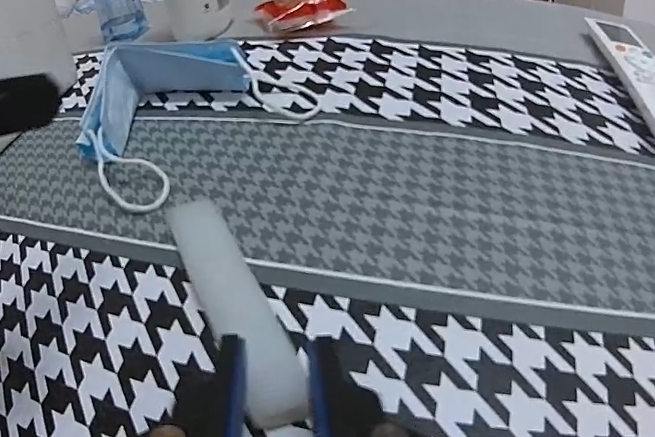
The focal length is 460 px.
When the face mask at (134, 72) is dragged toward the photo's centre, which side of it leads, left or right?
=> right
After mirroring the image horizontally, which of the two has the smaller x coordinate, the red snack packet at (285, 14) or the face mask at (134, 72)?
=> the red snack packet
